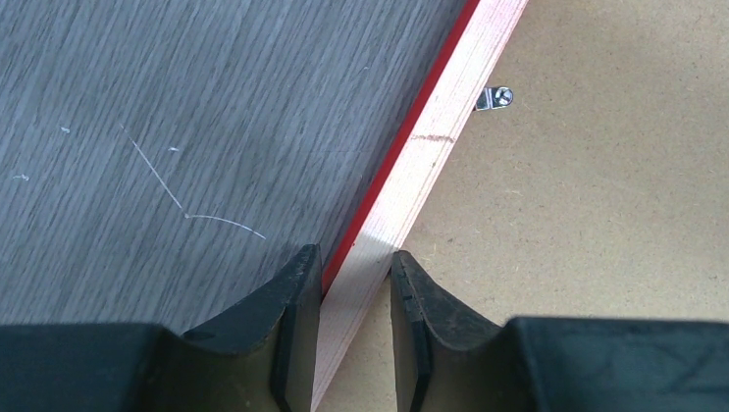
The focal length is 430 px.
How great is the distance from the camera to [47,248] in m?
0.14

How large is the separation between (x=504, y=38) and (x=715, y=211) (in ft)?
0.39

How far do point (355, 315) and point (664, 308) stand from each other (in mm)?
131

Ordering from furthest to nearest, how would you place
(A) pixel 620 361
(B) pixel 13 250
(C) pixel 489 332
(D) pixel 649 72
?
1. (D) pixel 649 72
2. (B) pixel 13 250
3. (C) pixel 489 332
4. (A) pixel 620 361

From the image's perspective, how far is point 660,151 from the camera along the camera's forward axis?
0.547ft

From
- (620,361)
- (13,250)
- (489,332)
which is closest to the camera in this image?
(620,361)

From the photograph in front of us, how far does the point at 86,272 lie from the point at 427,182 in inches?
4.78

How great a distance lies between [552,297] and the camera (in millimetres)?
166

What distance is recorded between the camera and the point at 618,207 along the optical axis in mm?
166

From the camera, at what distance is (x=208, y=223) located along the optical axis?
15.0cm

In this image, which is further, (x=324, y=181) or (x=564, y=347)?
(x=324, y=181)

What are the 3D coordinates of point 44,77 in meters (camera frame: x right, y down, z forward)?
(-0.105, -0.043, 0.136)

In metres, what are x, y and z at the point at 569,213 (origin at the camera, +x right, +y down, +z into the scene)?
(0.079, 0.003, 0.163)

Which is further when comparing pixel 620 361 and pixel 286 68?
pixel 286 68

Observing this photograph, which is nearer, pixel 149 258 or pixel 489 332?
pixel 489 332

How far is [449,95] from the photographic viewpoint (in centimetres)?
14.0

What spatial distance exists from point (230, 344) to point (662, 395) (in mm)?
57

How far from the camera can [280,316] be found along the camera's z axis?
83 mm

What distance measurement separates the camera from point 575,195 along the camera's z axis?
163mm

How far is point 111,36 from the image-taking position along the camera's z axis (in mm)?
139

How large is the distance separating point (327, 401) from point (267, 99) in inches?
4.39

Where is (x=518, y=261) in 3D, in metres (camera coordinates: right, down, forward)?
(0.058, 0.021, 0.162)
